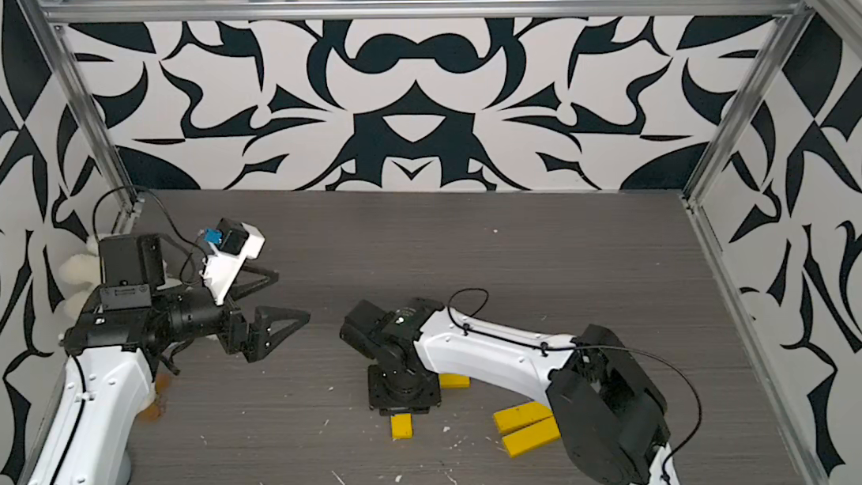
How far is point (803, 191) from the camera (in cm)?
97.3
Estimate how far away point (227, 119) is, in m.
1.127
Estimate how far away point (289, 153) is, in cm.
119.8
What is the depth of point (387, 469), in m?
0.879
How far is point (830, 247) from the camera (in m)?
0.885
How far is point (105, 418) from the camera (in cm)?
49.0
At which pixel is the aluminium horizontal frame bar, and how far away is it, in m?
(175, 5), 0.949 m
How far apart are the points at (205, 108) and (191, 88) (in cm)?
4.4
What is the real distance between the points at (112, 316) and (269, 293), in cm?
22.6
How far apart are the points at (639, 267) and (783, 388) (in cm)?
30.6
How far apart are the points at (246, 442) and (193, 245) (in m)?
0.395
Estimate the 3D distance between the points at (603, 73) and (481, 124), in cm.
23.0
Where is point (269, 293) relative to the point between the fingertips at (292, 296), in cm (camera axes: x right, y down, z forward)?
-3.2, -0.3, 1.6
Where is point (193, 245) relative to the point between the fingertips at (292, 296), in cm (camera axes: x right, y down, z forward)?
-8.8, -6.2, -11.5
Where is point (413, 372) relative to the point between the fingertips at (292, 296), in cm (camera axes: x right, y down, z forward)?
15.1, 8.6, -5.3
